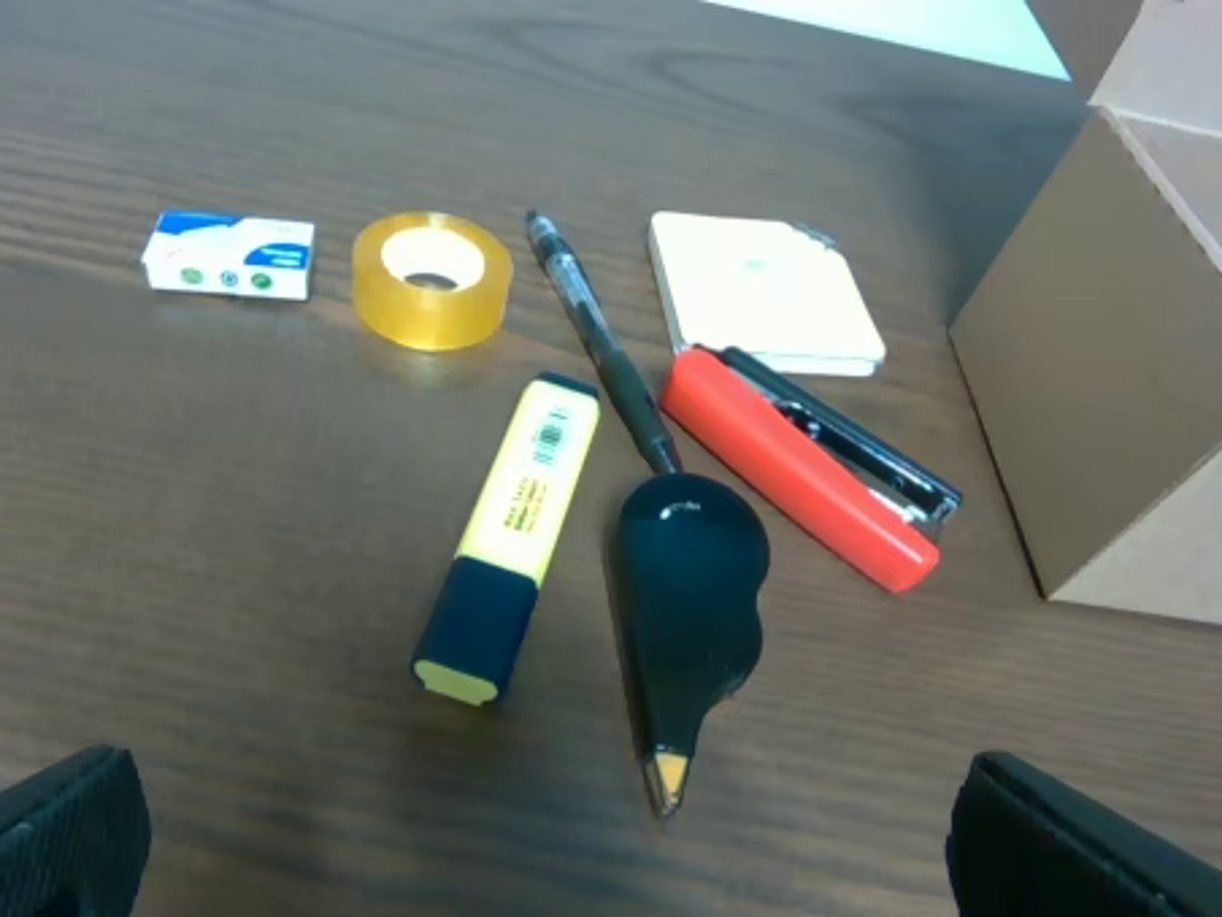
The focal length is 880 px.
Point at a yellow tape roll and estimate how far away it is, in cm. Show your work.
Location: (431, 261)
Edge pixels: (355, 282), (509, 282)
Apparent size = 509 − 355 = 154 px
Actual size ≈ 5.3 cm
Distance = focal length × actual size ÷ apparent size = 880 × 5.3 ÷ 154 = 30.3 cm
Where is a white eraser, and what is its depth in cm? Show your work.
Location: (214, 252)
Edge pixels: (148, 248), (309, 261)
Apparent size = √((309 − 148)² + (261 − 248)²) = 162 px
Actual size ≈ 5.3 cm
Distance = focal length × actual size ÷ apparent size = 880 × 5.3 ÷ 162 = 28.8 cm
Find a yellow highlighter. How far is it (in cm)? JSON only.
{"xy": [466, 653], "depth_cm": 21.6}
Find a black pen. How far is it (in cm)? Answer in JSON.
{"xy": [628, 393], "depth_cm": 29.5}
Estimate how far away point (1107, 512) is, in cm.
26.1
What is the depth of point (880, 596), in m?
0.271
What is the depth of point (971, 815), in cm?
9.2
